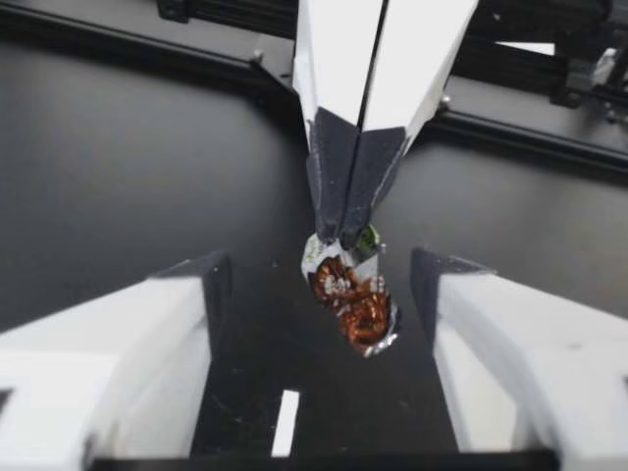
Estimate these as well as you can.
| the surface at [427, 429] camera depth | 14 inches. |
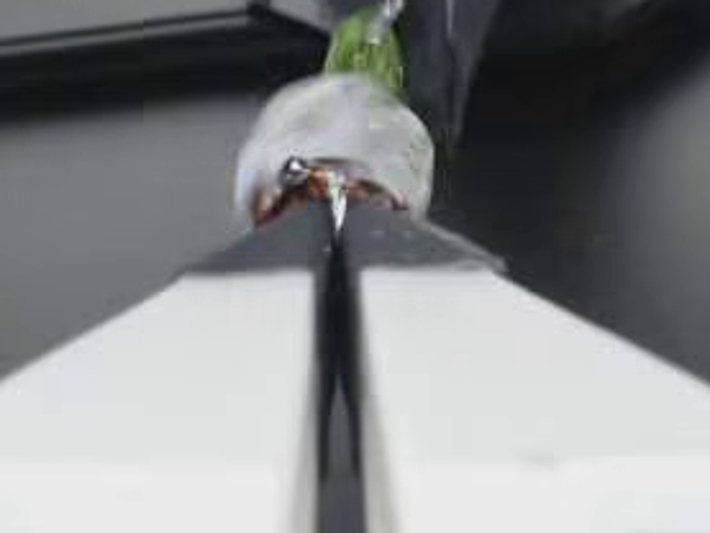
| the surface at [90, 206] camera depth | 23 inches. |
